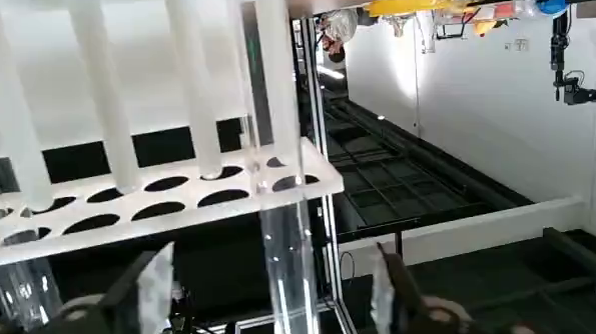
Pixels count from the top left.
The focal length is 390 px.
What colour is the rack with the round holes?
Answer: White
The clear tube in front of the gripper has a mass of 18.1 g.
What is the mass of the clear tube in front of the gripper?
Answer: The clear tube has a mass of 18.1 g.
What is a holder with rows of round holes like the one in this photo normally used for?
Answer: It is normally used to hold test tubes upright and keep them organised.
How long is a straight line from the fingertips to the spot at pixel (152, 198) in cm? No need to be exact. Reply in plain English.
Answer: 6 cm from the fingertips.
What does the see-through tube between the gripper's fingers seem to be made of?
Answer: It seems to be made of clear plastic or glass.
